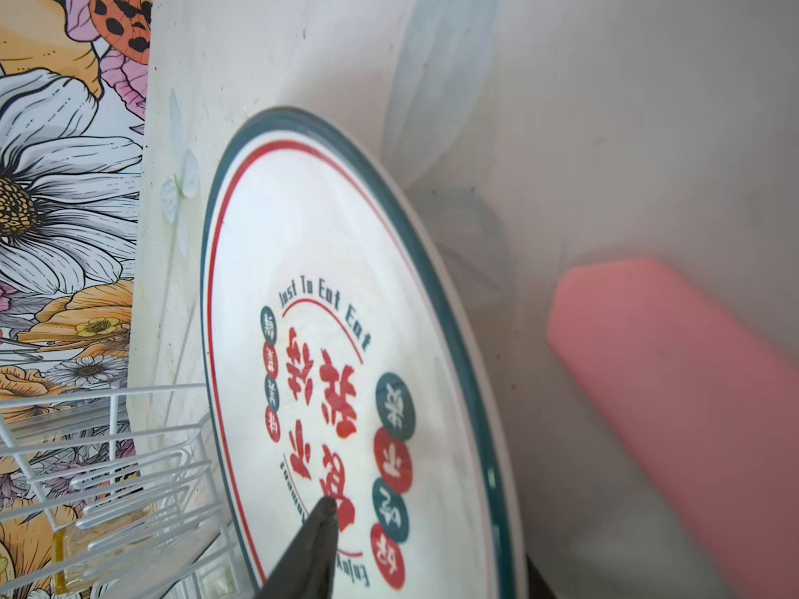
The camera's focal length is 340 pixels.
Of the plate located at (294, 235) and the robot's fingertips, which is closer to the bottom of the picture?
The robot's fingertips.
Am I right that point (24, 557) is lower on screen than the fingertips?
Yes.
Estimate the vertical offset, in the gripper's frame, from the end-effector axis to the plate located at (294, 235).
Up: 5.8 cm.
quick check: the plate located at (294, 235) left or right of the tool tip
Left.
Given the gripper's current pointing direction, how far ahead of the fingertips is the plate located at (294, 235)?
6.3 cm.
